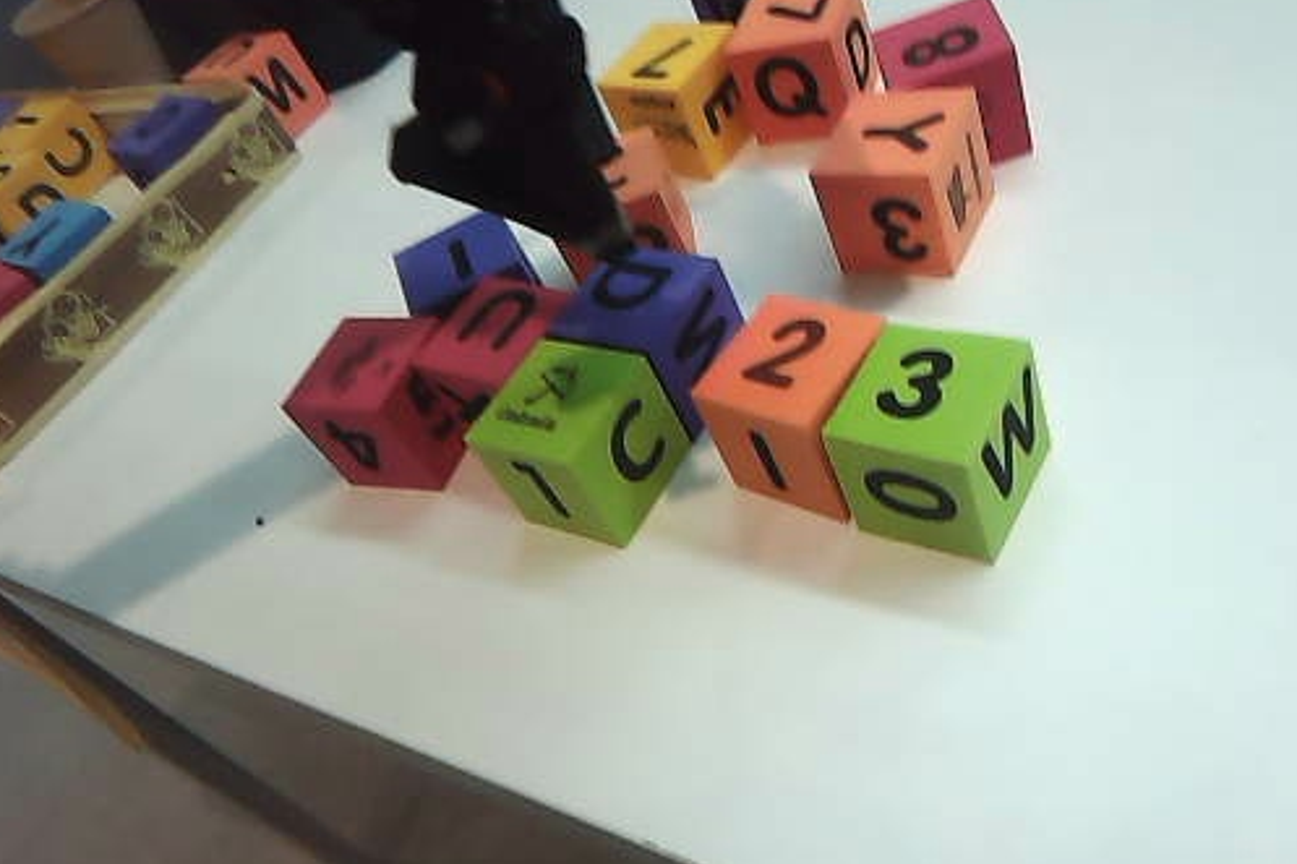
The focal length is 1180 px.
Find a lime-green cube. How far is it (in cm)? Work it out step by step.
Pixel: (938, 437)
Endpoints: (911, 542), (962, 332)
Size in pixels = √((962 - 911)² + (542 - 332)²) = 216 px
Real size ≈ 6.9 cm
Distance from the camera = focal length × real size / size in pixels = 1180 × 6.9 / 216 = 37.7 cm
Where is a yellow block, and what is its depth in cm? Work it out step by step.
Pixel: (671, 87)
Endpoints: (660, 24), (683, 173)
Size in pixels = √((683 - 660)² + (173 - 24)²) = 151 px
Real size ≈ 7.1 cm
Distance from the camera = focal length × real size / size in pixels = 1180 × 7.1 / 151 = 55.5 cm
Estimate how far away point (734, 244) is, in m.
0.52
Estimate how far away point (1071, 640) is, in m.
0.35
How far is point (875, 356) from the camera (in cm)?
37.6
